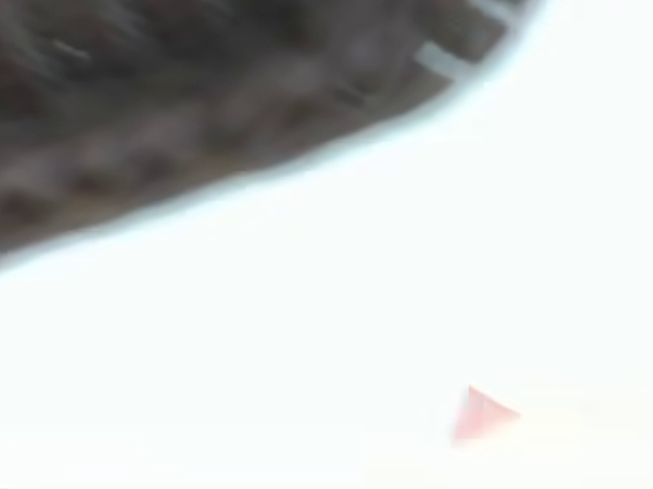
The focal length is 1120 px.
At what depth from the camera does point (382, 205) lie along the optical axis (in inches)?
10.17

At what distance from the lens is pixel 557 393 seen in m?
0.258

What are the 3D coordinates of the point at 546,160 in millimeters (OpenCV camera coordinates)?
(50, -19, 254)

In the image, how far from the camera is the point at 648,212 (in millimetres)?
253

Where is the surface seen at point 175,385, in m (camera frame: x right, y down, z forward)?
(-0.035, 0.033, 0.266)

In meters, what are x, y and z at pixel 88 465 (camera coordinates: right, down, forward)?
(-0.056, 0.052, 0.270)

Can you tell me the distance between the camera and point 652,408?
25.7 cm

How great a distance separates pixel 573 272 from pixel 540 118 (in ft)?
0.118

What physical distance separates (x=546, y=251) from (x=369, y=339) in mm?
45

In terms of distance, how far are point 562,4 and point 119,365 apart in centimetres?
13.1

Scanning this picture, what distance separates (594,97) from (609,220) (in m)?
0.028

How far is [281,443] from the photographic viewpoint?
265 mm

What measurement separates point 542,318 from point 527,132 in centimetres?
4.3

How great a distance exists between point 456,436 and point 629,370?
0.042 meters

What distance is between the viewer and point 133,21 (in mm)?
241

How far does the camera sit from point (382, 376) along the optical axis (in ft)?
0.859

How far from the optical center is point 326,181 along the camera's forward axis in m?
0.259

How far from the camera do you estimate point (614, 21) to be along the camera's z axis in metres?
0.250
